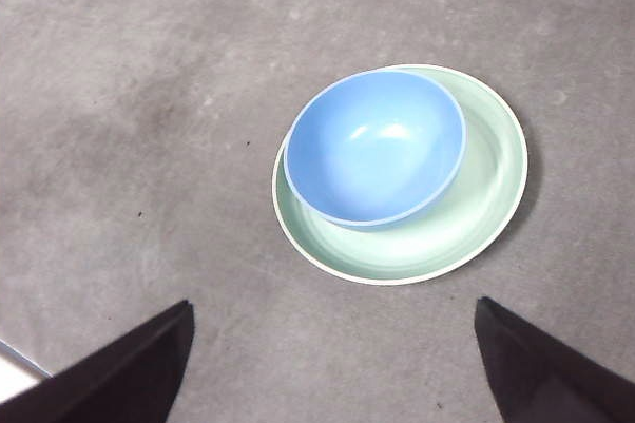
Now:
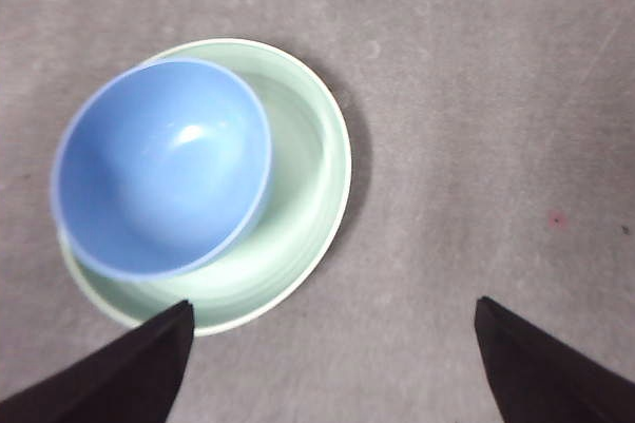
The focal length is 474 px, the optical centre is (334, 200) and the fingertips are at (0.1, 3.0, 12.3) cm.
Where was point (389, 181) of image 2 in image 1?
[554, 208]
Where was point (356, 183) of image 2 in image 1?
[522, 202]
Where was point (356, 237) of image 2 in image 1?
[512, 247]
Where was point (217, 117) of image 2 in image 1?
[418, 122]
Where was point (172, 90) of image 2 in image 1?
[390, 93]
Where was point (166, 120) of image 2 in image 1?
[375, 117]
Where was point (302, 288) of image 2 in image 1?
[454, 276]
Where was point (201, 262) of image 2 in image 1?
[379, 223]
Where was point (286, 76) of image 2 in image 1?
[477, 103]
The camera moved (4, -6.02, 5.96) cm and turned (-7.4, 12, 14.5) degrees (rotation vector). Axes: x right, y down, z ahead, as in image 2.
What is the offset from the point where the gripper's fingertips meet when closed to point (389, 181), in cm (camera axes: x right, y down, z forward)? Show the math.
In image 1: (554, 208)
Lens distortion: small
Without the rotation = (554, 208) rotated by (7.4, -12, -14.5) degrees = (433, 108)
Parallax in y = 108 - 181 = -73 px
Pixels from centre = 108 - 200 = -92 px
Depth = (focal length * move down - pixels from centre * move ahead) / parallax = (474 * (-6.02) - (-92) * 5.96) / (-73) = (-2853.48 - (-548.32)) / (-73) = -2305.16 / (-73) = 31.6 cm
Right of the camera = (x - centre x) * depth / focal length = (389 - 334) * 31.6 / 474 = 3.7 cm
Down from the camera = (y - centre y) * depth / focal length = (181 - 200) * 31.6 / 474 = -1.3 cm
From the fingertips = (right, down, depth) - fingertips = (3.7, -1.3, 31.6) - (0.1, 3.0, 12.3) = (3.6, -4.3, 19.3) cm
Between the fingers? no
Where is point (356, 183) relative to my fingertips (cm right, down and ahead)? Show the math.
In image 1: (522, 202)
Lens distortion: small
Without the rotation = (522, 202) rotated by (7.4, -12, -14.5) degrees = (404, 109)
Parallax in y = 109 - 183 = -74 px
Pixels from centre = 109 - 200 = -91 px
Depth = (focal length * move down - pixels from centre * move ahead) / parallax = (474 * (-6.02) - (-91) * 5.96) / (-74) = (-2853.48 - (-542.36)) / (-74) = -2311.12 / (-74) = 31.2 cm
Right of the camera = (x - centre x) * depth / focal length = (356 - 334) * 31.2 / 474 = 1.4 cm
Down from the camera = (y - centre y) * depth / focal length = (183 - 200) * 31.2 / 474 = -1.1 cm
From the fingertips = (right, down, depth) - fingertips = (1.4, -1.1, 31.2) - (0.1, 3.0, 12.3) = (1.3, -4.1, 18.9) cm
Between the fingers? no
